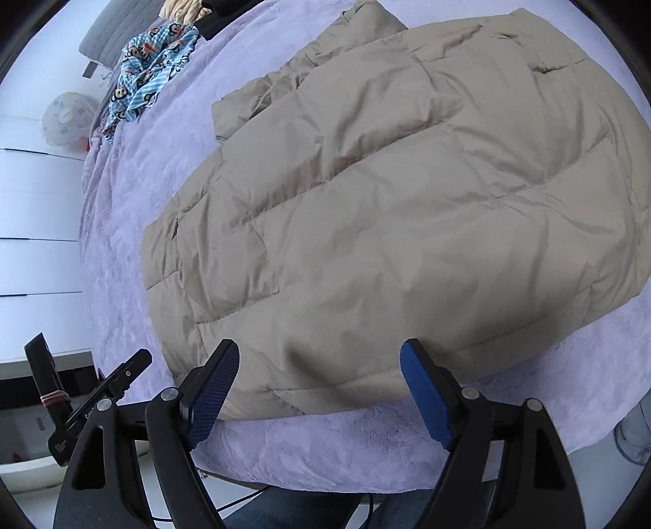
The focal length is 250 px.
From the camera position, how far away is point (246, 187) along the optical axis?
16.7cm

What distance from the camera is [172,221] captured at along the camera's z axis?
0.243m

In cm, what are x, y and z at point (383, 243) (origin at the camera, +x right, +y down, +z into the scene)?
(3.4, -1.8, 12.7)

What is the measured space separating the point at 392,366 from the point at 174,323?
0.715ft

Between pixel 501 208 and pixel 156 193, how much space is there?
486 mm

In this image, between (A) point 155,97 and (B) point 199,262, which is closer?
(B) point 199,262

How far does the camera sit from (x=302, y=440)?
19.1 cm

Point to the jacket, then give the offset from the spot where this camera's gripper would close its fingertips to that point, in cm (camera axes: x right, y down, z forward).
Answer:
(386, 204), offset (3.6, -7.6, -0.1)

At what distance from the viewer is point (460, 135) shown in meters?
0.108

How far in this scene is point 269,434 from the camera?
20.8cm

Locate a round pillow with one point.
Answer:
[64, 117]

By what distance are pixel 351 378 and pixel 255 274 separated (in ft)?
0.304

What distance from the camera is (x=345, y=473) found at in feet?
0.555

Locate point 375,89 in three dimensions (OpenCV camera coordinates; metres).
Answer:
(0.037, -0.122, 0.125)

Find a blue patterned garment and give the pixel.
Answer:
[154, 64]

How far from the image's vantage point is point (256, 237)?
0.167 metres

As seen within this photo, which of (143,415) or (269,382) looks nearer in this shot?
(143,415)

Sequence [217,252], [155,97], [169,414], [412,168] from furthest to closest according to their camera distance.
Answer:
[155,97] > [217,252] > [412,168] > [169,414]

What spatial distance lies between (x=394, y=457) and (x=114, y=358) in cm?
66.1

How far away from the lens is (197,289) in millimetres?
208
